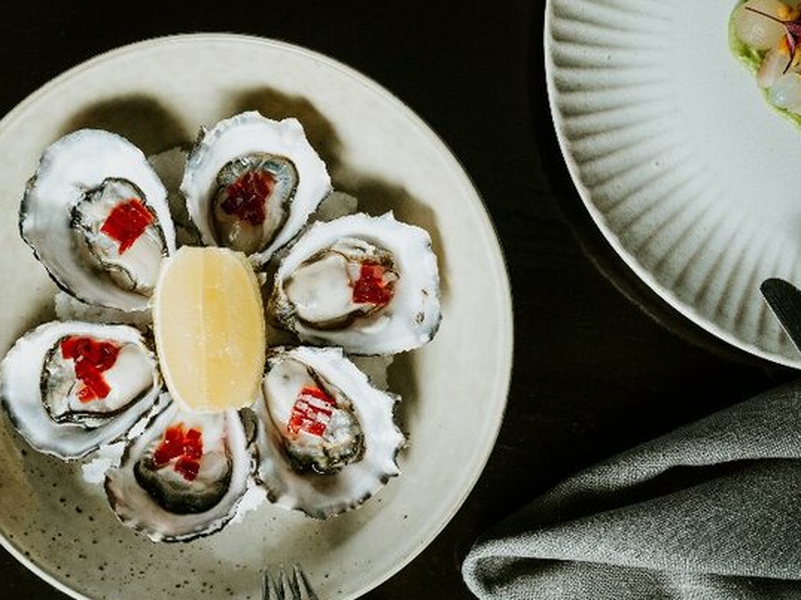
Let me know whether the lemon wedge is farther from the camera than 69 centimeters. no
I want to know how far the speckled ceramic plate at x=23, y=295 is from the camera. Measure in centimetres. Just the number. 50.0
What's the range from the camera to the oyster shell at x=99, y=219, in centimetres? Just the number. 51.1
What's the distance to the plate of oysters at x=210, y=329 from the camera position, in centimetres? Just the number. 45.5
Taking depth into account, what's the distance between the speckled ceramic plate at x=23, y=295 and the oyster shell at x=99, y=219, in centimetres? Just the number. 4.7
